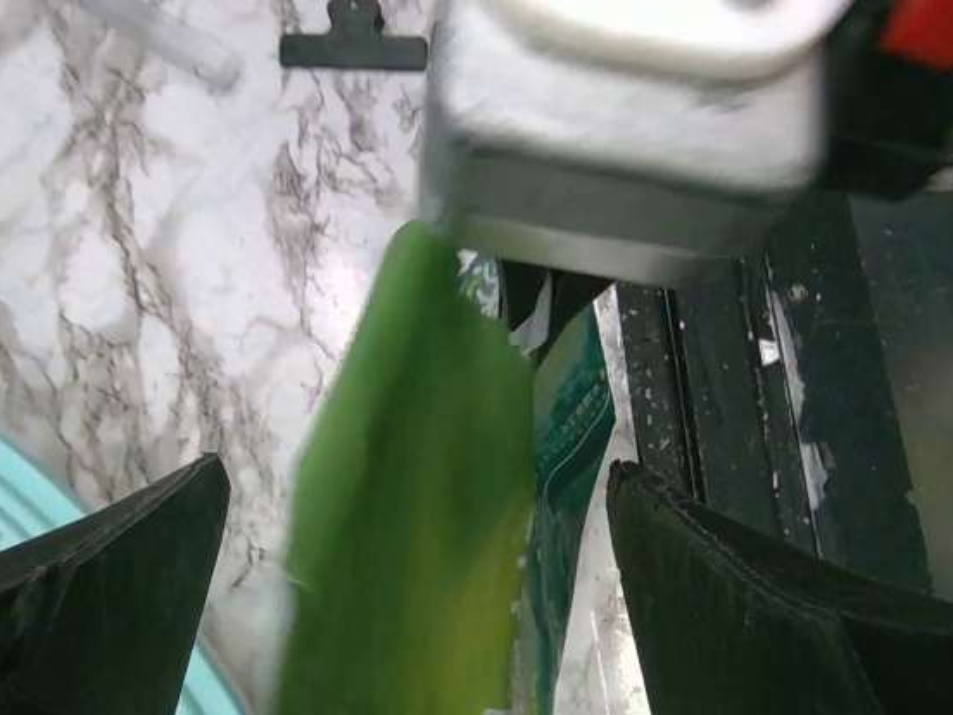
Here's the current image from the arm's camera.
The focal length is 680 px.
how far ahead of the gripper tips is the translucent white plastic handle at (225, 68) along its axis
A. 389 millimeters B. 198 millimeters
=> A. 389 millimeters
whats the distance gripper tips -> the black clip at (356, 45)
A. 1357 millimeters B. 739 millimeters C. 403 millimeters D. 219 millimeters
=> C. 403 millimeters
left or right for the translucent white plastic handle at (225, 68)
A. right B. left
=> B. left
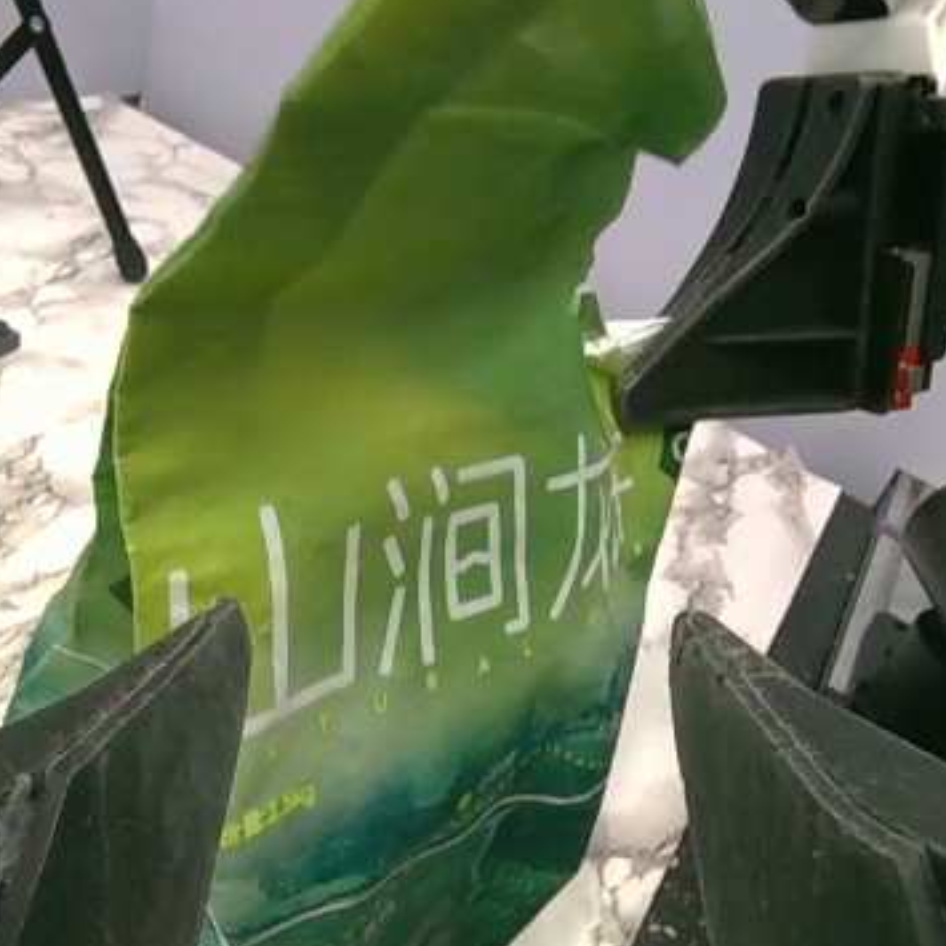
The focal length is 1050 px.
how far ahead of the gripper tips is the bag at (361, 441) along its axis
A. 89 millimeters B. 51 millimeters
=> B. 51 millimeters
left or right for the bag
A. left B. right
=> A. left
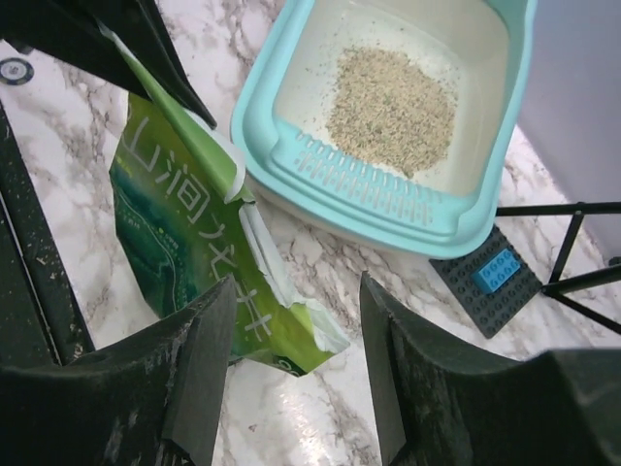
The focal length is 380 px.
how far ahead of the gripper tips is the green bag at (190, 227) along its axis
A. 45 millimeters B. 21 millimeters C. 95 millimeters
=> C. 95 millimeters
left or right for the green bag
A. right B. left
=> B. left
